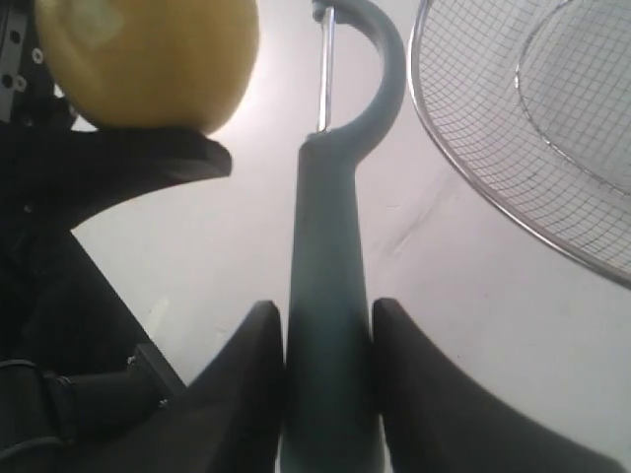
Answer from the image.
So which is further, the spot at pixel (127, 120) or the spot at pixel (525, 319)? Reply in plain English.
The spot at pixel (525, 319) is further away.
So which is further, the spot at pixel (440, 438) or the spot at pixel (533, 228)? Reply in plain English.
The spot at pixel (533, 228) is further away.
So which is further, the spot at pixel (228, 158) or the spot at pixel (628, 312)? Reply in plain English.
The spot at pixel (628, 312) is further away.
camera to the spot at pixel (621, 380) distance pls
Answer in mm. Reply in plain English.
272 millimetres.
What is the Euclidean distance between the spot at pixel (525, 319) and the spot at pixel (621, 380) in mm? Reply in plain English.
Around 58 millimetres, point to point.
What is the true 3D distance from the spot at pixel (228, 158) to the spot at pixel (127, 120) in mm? Reply in plain English.
That's roughly 27 millimetres.
